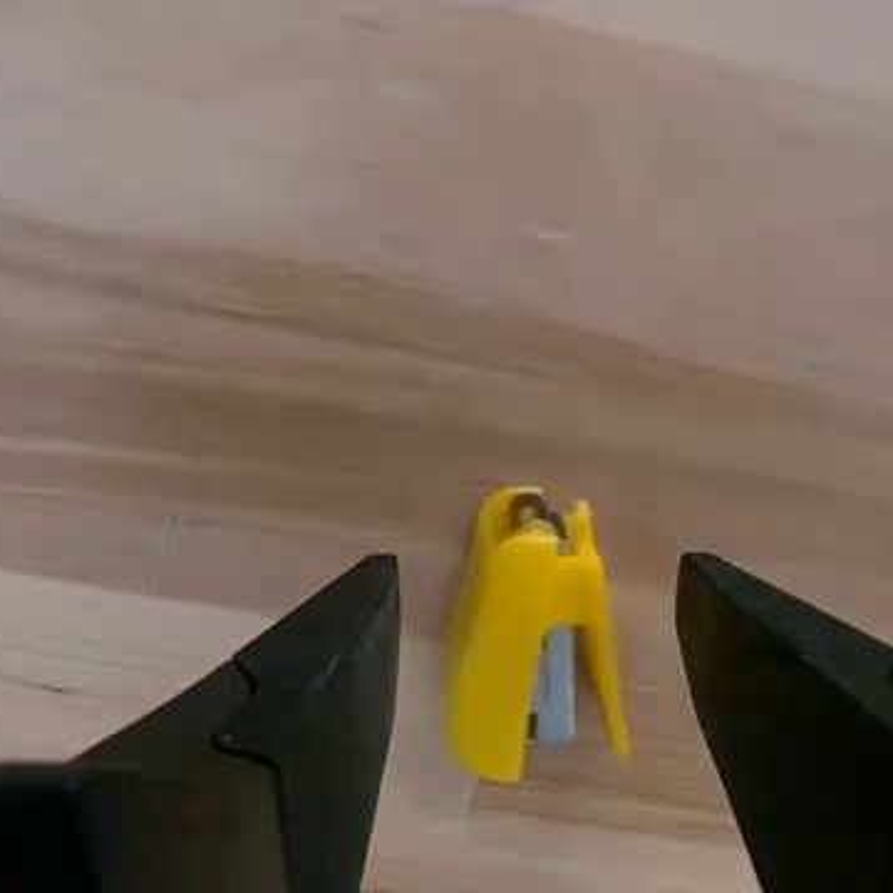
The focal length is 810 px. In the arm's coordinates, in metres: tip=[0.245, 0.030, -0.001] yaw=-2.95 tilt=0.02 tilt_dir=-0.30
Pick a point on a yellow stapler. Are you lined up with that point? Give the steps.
Yellow stapler: pixel (532, 636)
Going straight down, the gripper lands at: (545, 585)
Gap right in the picture ≈ -0.003 m
Gap up in the picture ≈ -0.004 m
Picture right, in the arm's axes = (cos(yaw), sin(yaw)) = (cos(-2.95), sin(-2.95)) = (-0.982, -0.190)
Picture up, in the arm's axes = (-sin(yaw), cos(yaw)) = (0.190, -0.982)
Move = gap right × picture right + gap up × picture up = -0.003 × (-0.982, -0.190) + (-0.004) × (0.190, -0.982) = (0.002, 0.004) m
New position = tip + move = (0.245, 0.030) + (0.002, 0.004) = (0.247, 0.034) m
Length of the move = √(0.002² + 0.004²) = 0.004 m
Lined up (within 0.02 m)? 0.004 < 0.02, so yes
